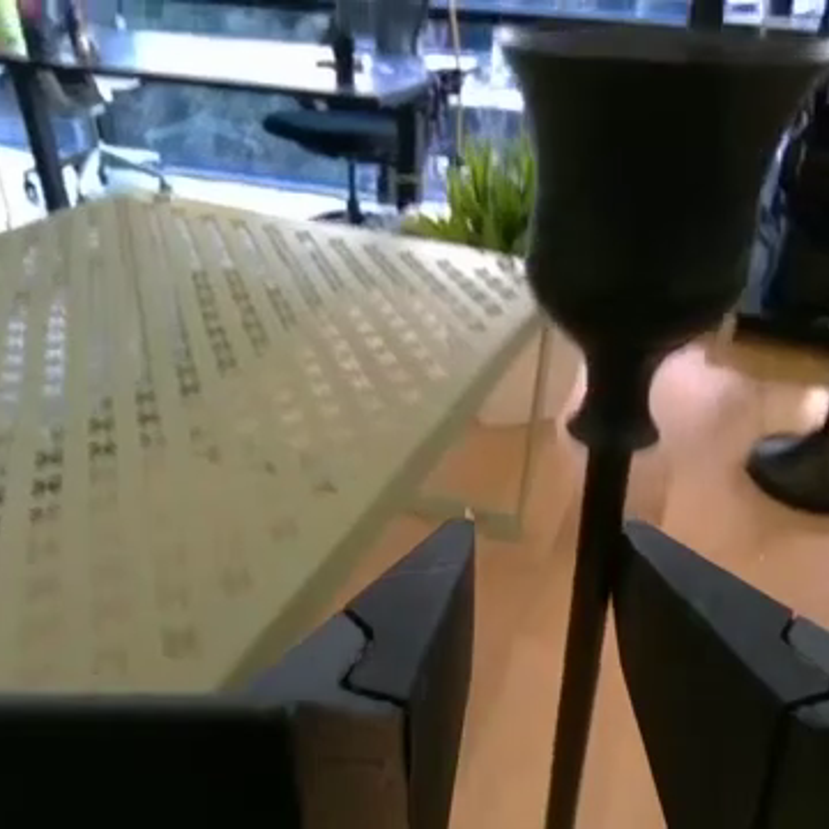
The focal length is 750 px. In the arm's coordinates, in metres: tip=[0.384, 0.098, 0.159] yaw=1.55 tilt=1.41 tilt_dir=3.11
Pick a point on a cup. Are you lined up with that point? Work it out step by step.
Cup: pixel (662, 143)
Going straight down, the gripper lands at: (540, 552)
Gap right in the image ~ 0.004 m
Gap up in the image ~ -0.010 m (measured parallel to the ground, though from here the point appears above the landing spot)
Image right, in the arm's axes = (cos(yaw), sin(yaw)) = (cos(1.55), sin(1.55)) = (0.021, 1.000)
Image up, in the arm's axes = (-sin(yaw), cos(yaw)) = (-1.000, 0.021)
Move = gap right * image right + gap up * image up = 0.004 * (0.021, 1.000) + (-0.010) * (-1.000, 0.021) = (0.010, 0.004) m
New position = tip + move = (0.384, 0.098) + (0.010, 0.004) = (0.394, 0.102) m
Length of the move = sqrt(0.010**2 + 0.004**2) = 0.011 m
Lined up (within 0.02 m)? 0.011 < 0.02, so yes
